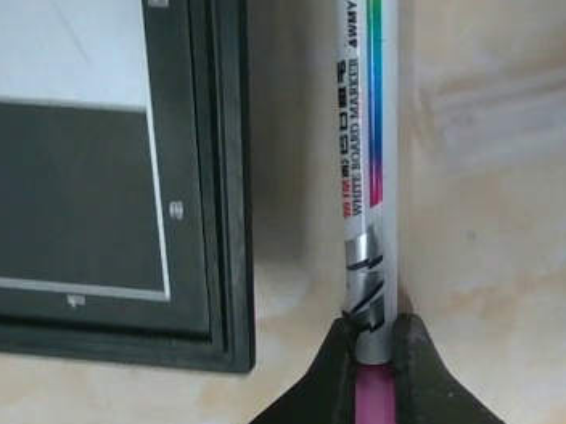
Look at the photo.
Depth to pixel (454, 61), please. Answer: About 0.122 metres.
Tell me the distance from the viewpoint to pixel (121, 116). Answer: About 0.117 metres.
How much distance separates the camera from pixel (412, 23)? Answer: About 0.121 metres.
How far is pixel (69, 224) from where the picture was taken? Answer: About 0.128 metres.
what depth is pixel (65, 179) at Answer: About 0.124 metres.
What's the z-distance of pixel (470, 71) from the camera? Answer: About 0.122 metres.
